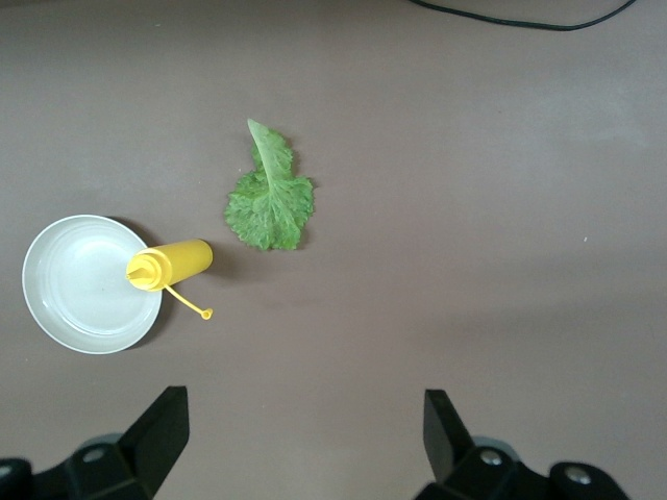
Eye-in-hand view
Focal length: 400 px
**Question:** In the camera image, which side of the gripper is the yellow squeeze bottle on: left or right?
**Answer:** left

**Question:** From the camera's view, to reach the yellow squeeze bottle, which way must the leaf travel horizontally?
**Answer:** left

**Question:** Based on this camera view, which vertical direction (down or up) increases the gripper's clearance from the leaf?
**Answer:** down

